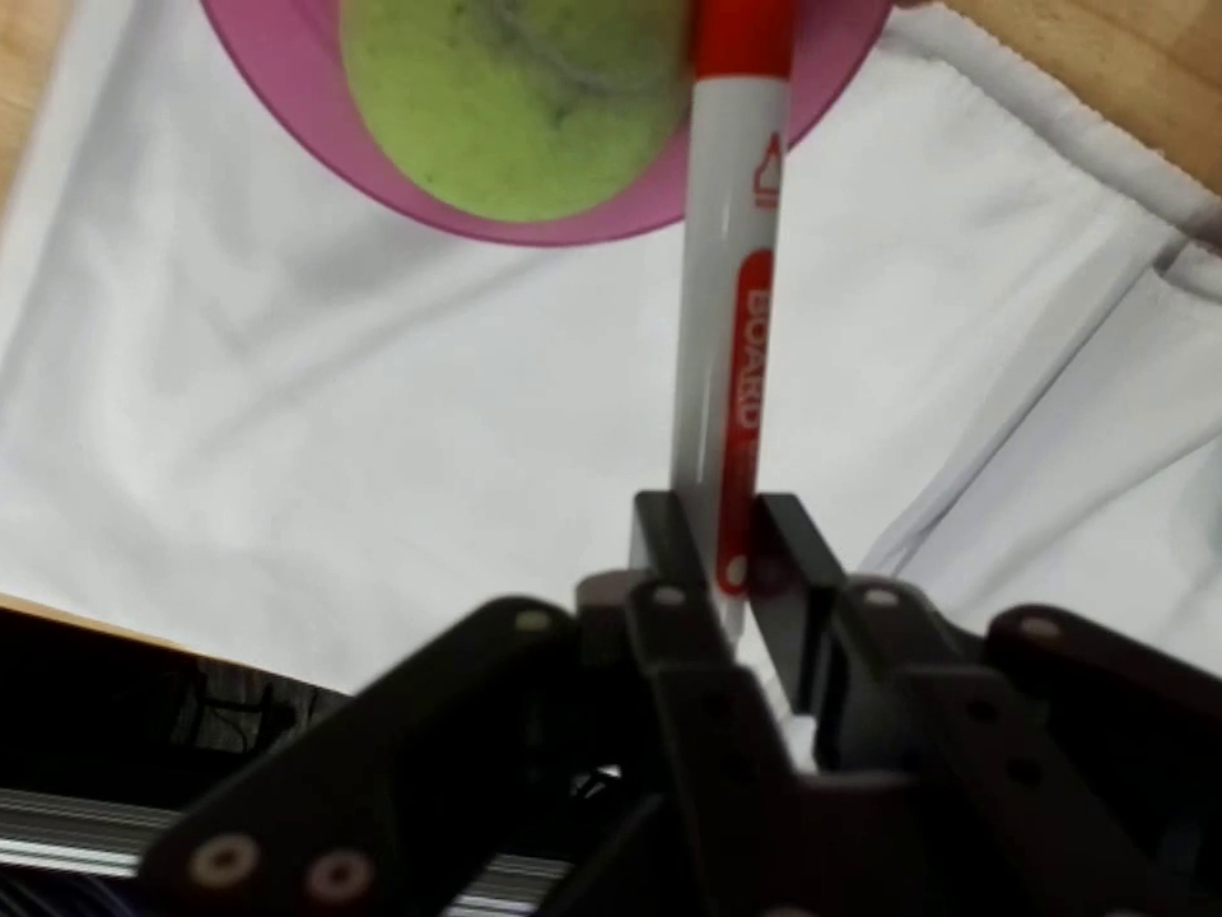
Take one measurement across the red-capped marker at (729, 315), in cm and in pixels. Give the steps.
Actual span ≈ 1.5 cm
Endpoints: (680, 313), (769, 318)
Span in pixels = √((769 - 680)² + (318 - 313)²) = 89 px
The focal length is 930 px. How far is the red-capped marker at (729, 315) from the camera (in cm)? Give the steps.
Distance from the camera = focal length · actual span / span in pixels = 930 · 1.5 / 89 = 15.7 cm
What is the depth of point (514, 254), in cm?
24.3
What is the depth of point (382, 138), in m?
0.159
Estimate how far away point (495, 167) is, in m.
0.160
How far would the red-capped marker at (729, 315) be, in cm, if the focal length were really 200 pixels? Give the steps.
Distance from the camera = focal length · actual span / span in pixels = 200 · 1.5 / 89 = 3.4 cm
